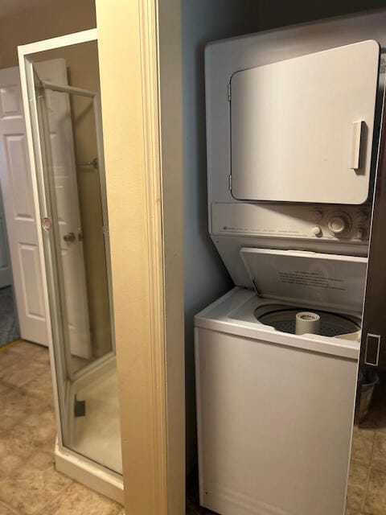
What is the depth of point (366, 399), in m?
1.119
